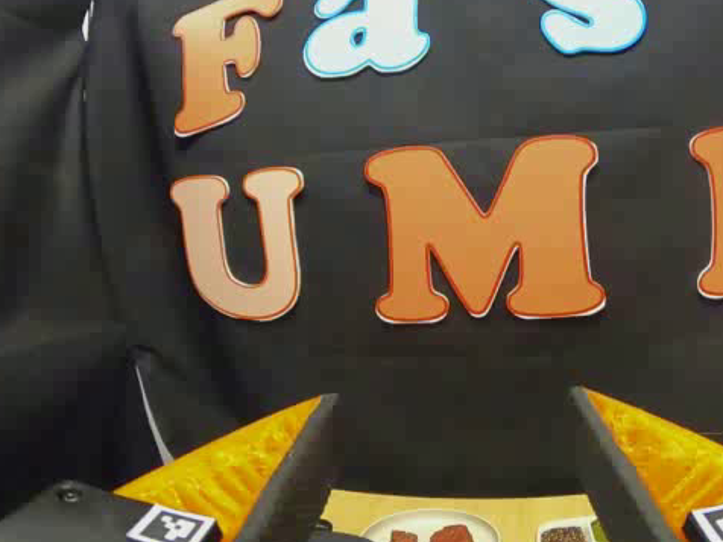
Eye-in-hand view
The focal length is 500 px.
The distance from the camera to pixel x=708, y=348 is 61cm.
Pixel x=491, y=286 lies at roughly 70cm from the camera.
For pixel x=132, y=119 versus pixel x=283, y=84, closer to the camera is pixel x=283, y=84.
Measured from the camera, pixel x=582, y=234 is 64cm away.
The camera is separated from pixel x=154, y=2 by 94cm.
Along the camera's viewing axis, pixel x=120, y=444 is 98cm out.
